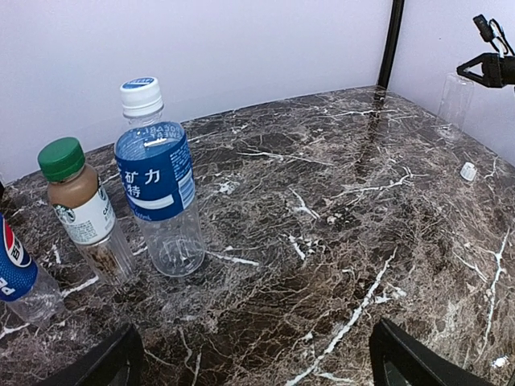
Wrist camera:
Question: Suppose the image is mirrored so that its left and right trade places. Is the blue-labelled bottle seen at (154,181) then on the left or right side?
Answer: right

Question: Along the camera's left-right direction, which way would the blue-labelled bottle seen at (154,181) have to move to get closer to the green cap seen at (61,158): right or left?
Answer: left

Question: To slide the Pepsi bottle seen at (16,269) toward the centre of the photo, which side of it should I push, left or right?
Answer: left

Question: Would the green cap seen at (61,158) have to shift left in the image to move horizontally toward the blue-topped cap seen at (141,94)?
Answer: no

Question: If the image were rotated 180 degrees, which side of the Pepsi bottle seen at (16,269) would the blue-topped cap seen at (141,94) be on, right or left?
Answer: left

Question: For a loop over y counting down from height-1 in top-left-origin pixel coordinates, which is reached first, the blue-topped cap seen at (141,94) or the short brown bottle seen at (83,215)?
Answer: the short brown bottle

